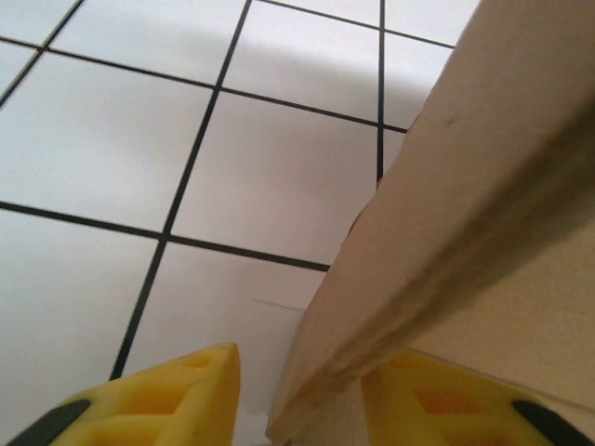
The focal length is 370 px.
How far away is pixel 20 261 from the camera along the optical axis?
0.149m

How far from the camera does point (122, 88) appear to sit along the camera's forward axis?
0.202 metres

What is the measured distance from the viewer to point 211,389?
0.067m

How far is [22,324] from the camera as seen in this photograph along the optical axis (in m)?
0.138

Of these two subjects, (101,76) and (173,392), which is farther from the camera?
(101,76)

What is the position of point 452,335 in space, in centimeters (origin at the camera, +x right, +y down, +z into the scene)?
(7.1, 5.0, 16.5)

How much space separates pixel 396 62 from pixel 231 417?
0.248m

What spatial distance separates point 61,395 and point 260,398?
71mm

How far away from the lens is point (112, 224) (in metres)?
0.164

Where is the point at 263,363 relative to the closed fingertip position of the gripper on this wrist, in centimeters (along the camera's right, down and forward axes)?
(-1.4, 2.1, 5.3)

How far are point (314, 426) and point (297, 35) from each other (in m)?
0.236

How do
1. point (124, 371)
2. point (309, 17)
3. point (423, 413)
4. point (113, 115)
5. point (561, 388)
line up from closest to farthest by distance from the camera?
point (423, 413) < point (124, 371) < point (561, 388) < point (113, 115) < point (309, 17)

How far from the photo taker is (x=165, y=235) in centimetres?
16.5

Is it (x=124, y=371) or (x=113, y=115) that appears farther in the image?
(x=113, y=115)

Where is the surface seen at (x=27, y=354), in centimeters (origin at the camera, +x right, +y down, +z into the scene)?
(-9.9, 4.8, 13.4)

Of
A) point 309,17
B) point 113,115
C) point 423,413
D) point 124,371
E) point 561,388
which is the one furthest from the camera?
point 309,17

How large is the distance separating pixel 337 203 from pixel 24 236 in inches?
5.57

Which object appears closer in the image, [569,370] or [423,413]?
[423,413]

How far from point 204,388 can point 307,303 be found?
0.097m

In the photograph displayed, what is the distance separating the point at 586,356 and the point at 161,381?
19.1cm

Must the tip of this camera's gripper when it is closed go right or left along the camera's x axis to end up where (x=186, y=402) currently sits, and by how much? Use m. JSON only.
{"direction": "left", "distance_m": 0.020}

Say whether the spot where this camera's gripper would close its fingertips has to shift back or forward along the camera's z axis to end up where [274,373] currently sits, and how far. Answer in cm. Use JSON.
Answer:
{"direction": "forward", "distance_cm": 5.1}

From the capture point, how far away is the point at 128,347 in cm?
14.1

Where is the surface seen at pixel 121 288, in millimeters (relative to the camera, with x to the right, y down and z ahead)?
(-72, 26, 151)

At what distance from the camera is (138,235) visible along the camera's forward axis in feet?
0.536

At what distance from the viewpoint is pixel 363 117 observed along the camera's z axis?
0.734 ft

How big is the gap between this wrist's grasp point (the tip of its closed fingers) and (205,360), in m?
0.026
